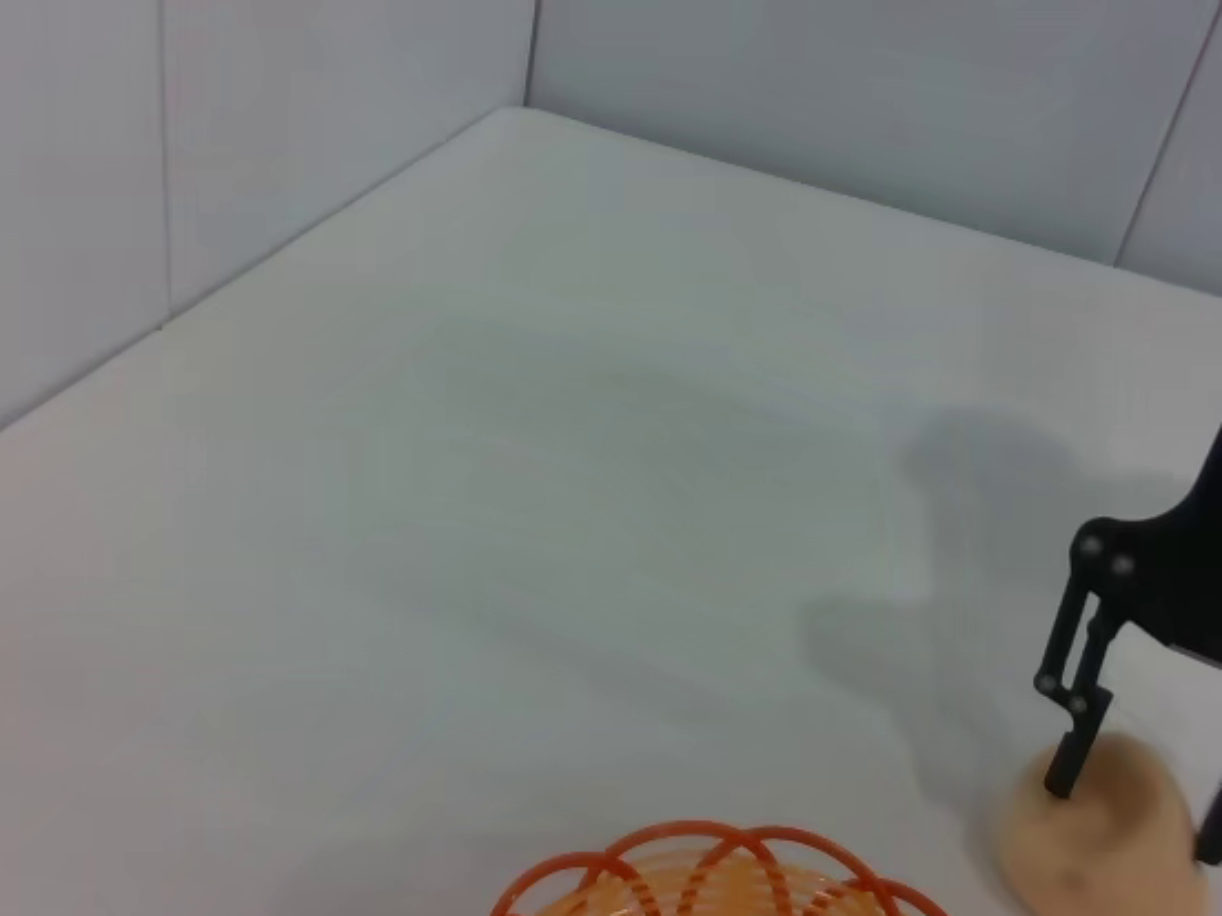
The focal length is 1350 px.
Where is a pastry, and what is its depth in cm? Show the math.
Pixel: (1110, 877)
Edges: (1001, 877), (1192, 829)
Span in the image = sqrt((1192 - 1001)**2 + (877 - 829)**2) = 197 px
Physical span ~ 5.6 cm
Depth = focal length * physical span / span in the image = 1350 * 5.6 / 197 = 38.4 cm
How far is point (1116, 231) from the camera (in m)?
0.800
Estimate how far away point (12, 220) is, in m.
0.487
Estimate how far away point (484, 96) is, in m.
0.826
